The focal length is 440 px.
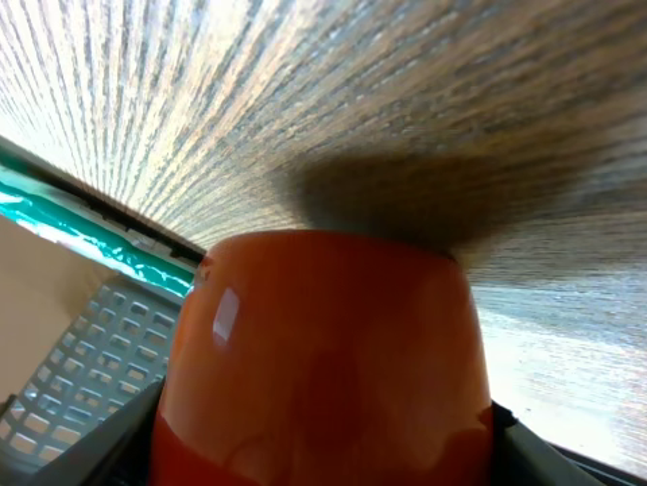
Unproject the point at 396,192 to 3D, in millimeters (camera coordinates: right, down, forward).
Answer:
(12, -8, 71)

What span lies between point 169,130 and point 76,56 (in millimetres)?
21

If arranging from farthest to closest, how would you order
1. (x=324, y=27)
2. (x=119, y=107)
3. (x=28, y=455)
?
1. (x=28, y=455)
2. (x=119, y=107)
3. (x=324, y=27)

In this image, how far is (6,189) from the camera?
188 mm

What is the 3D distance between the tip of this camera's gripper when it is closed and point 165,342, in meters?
0.498

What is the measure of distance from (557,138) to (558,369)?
0.340ft

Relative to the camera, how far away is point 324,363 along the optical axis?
64 mm

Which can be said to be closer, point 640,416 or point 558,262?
point 558,262

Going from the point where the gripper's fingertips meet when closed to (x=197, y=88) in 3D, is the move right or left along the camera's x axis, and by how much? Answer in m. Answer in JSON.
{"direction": "left", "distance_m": 0.018}

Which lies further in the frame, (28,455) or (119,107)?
(28,455)

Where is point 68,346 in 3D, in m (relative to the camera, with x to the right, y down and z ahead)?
(-0.305, 0.123, 0.512)

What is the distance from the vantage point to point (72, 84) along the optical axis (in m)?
0.092

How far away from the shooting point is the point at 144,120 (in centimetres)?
9.3

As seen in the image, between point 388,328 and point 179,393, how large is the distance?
0.035 meters

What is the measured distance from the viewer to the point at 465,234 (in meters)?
0.075

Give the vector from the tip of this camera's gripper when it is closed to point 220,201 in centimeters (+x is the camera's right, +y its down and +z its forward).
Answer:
(-2.7, -4.6, 2.9)

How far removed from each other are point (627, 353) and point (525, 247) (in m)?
0.044

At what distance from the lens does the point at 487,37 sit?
3.8 cm

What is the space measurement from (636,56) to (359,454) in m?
0.055

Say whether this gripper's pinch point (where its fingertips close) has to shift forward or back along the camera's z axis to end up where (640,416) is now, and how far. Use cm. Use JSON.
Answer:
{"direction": "forward", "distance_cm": 4.0}

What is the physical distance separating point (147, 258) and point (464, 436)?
186 millimetres

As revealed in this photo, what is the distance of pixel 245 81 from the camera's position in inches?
2.43

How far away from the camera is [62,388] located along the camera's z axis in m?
0.495

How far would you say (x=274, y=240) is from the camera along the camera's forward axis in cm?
7.3

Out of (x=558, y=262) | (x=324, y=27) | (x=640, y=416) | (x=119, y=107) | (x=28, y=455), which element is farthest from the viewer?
(x=28, y=455)

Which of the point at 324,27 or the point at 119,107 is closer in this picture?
the point at 324,27

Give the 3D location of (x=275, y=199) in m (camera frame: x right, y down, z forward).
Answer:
(-0.011, -0.010, 0.102)
